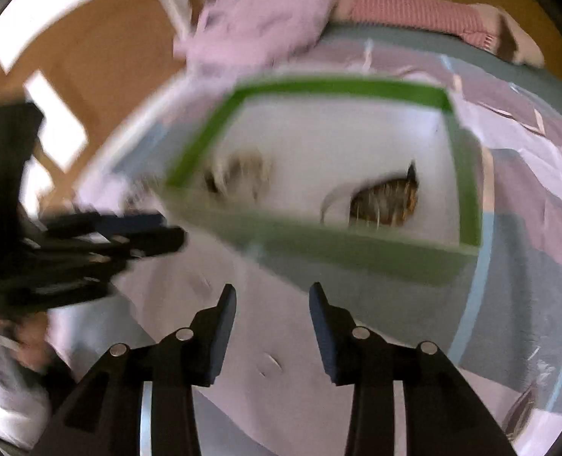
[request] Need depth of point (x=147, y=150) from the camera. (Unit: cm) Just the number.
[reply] 37.5
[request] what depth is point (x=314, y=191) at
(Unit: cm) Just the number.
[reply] 23.2
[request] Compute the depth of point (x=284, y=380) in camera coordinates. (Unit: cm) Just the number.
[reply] 15.3
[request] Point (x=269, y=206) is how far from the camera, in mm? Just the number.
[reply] 237
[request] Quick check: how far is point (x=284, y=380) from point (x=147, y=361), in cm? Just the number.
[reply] 12.7
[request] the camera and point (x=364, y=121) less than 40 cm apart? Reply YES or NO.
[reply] YES.
